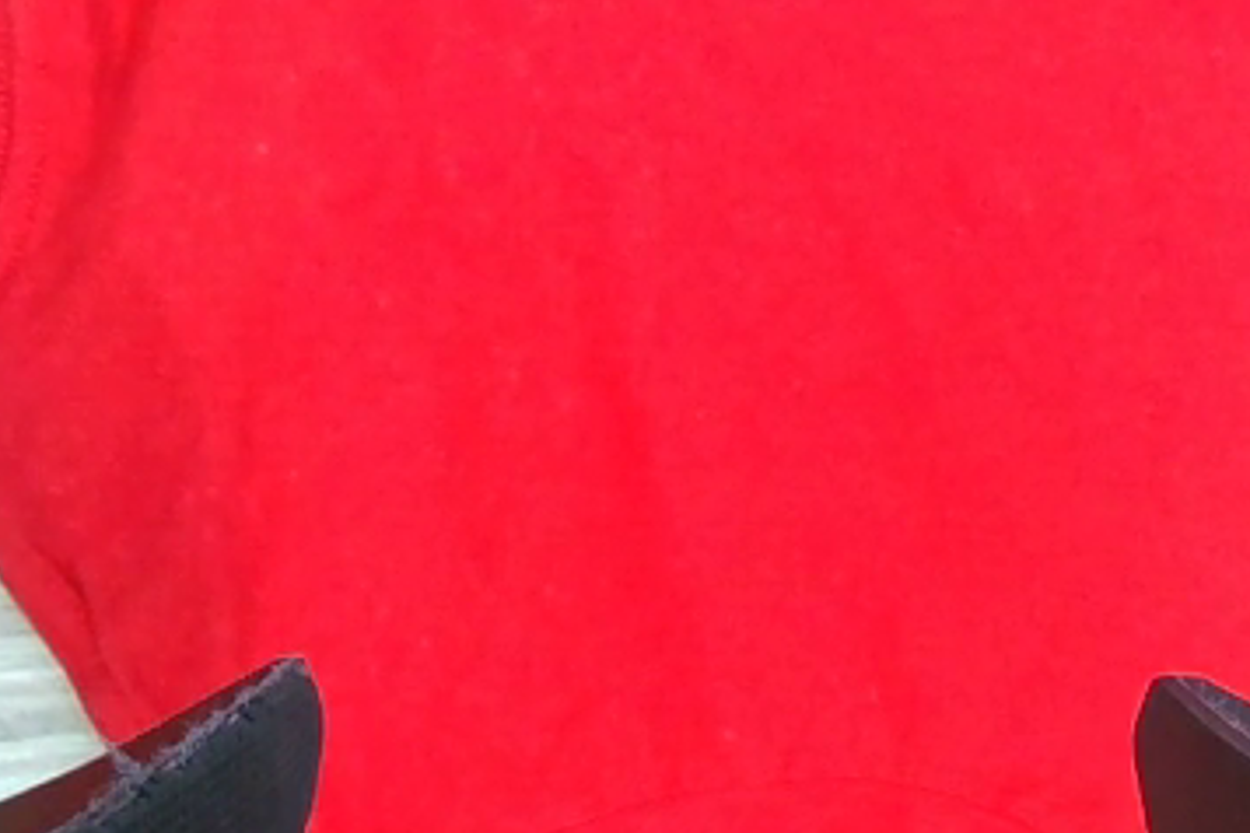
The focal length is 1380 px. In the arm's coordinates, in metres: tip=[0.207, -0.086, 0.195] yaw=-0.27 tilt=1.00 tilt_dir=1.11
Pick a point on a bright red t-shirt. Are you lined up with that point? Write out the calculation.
Bright red t-shirt: at (761, 239)
Where the gripper would land if it went straight down: (523, 674)
Offset right in the picture ≈ 0.059 m
Offset up in the picture ≈ 0.110 m
Picture right, in the arm's axes = (cos(yaw), sin(yaw)) = (cos(-0.27), sin(-0.27)) = (0.964, -0.267)
Picture up, in the arm's axes = (-sin(yaw), cos(yaw)) = (0.267, 0.964)
Move = offset right * picture right + offset up * picture up = 0.059 * (0.964, -0.267) + 0.110 * (0.267, 0.964) = (0.086, 0.090) m
Target = tip + move = (0.207, -0.086) + (0.086, 0.090) = (0.293, 0.004) m
Distance to move = sqrt(0.086^2 + 0.090^2) = 0.124 m
Lined up (within 0.02 m)? 0.124 >= 0.02, so no
